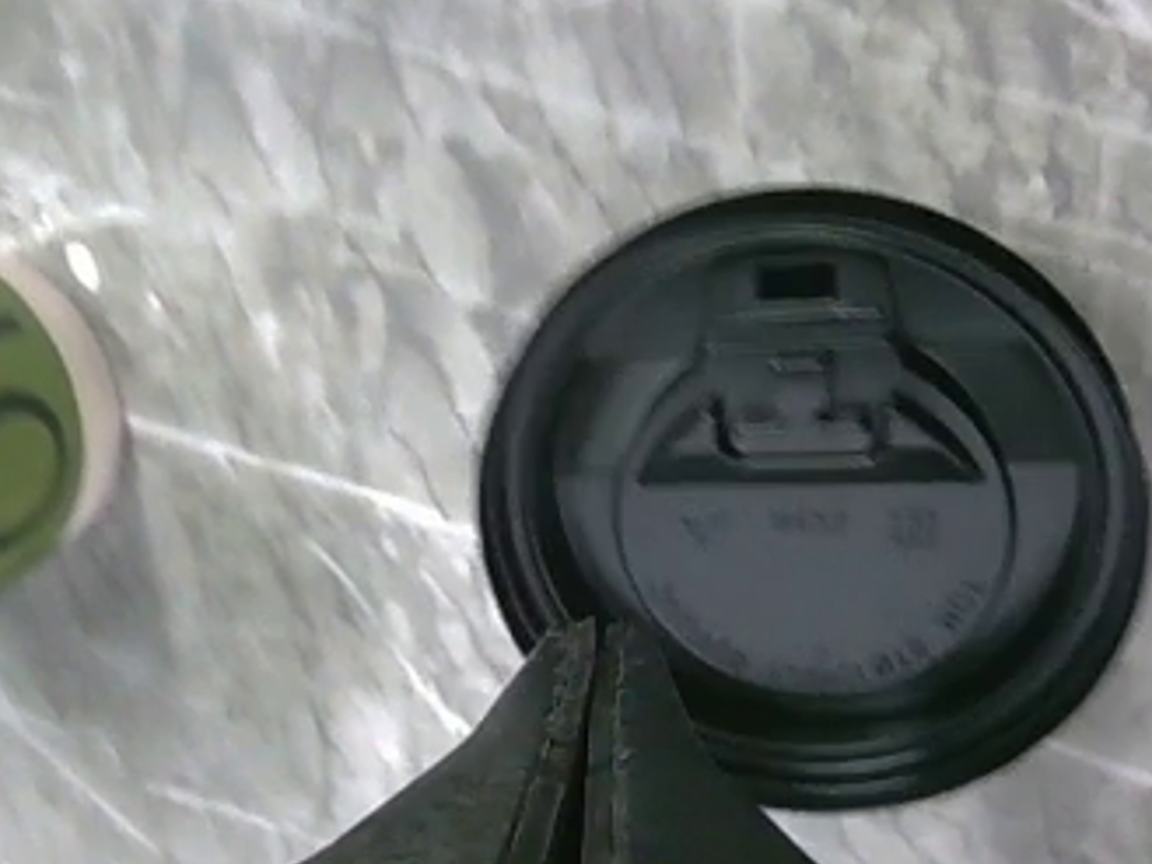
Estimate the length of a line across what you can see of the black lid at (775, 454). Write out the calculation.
True size: about 9.6 cm
Endpoints: (553, 311), (1103, 667)
Apparent size = sqrt((1103 - 553)^2 + (667 - 311)^2) = 655 px
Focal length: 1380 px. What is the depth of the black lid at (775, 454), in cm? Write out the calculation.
Depth = focal length * true size / apparent size = 1380 * 9.6 / 655 = 20.2 cm
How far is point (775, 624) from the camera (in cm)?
21.1
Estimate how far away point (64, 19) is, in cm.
23.5
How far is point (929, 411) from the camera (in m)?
0.19
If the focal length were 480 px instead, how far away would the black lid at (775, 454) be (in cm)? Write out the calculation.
Depth = focal length * true size / apparent size = 480 * 9.6 / 655 = 7.0 cm
